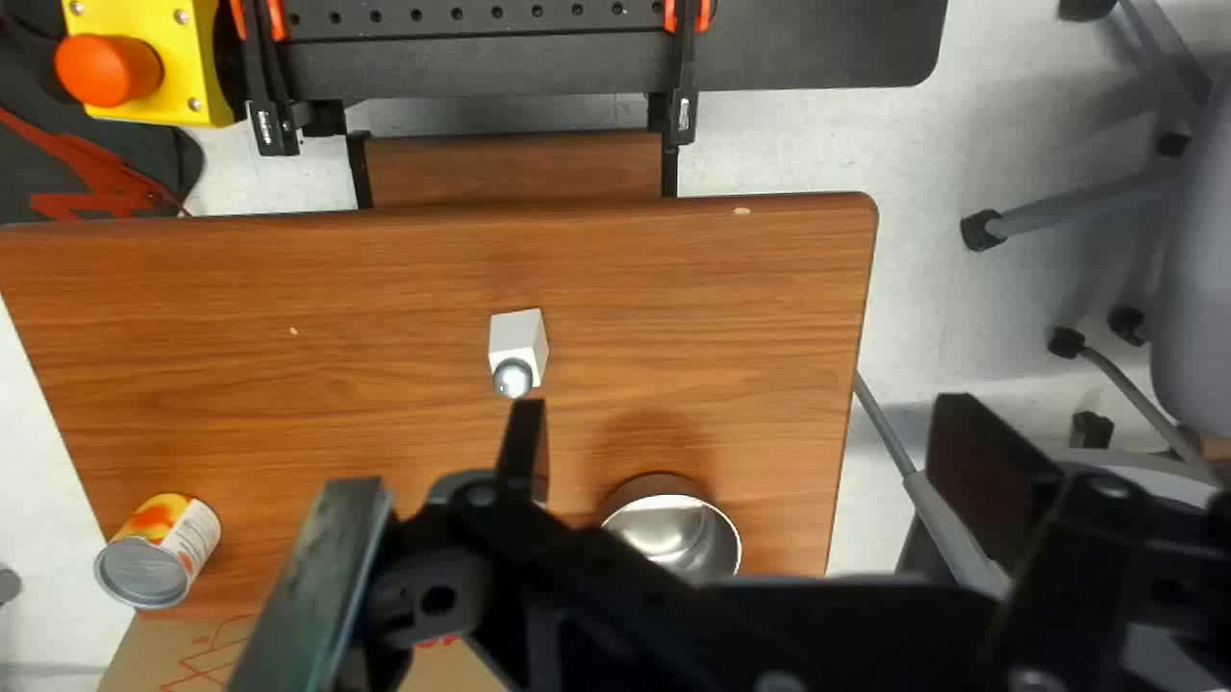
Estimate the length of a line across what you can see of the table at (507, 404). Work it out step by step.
Actual size ~ 58.4 cm
Endpoints: (57, 424), (850, 389)
Size in pixels = sqrt((850 - 57)**2 + (424 - 389)**2) = 794 px
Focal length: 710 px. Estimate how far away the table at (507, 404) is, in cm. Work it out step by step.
Depth = focal length * actual size / size in pixels = 710 * 58.4 / 794 = 52.2 cm
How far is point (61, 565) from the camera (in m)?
1.431
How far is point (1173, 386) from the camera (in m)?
0.888
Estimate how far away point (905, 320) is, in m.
1.407
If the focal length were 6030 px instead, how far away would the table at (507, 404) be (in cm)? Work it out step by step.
Depth = focal length * actual size / size in pixels = 6030 * 58.4 / 794 = 443.5 cm
